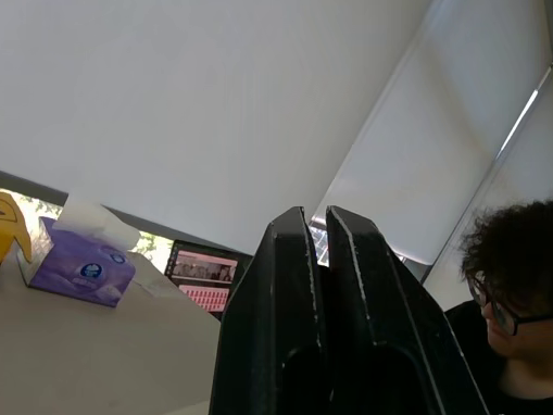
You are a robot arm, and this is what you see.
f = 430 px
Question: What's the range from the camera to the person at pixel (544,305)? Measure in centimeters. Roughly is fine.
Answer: 58

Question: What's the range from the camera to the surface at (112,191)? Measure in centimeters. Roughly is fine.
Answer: 80

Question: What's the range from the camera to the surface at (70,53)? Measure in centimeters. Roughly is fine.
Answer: 66

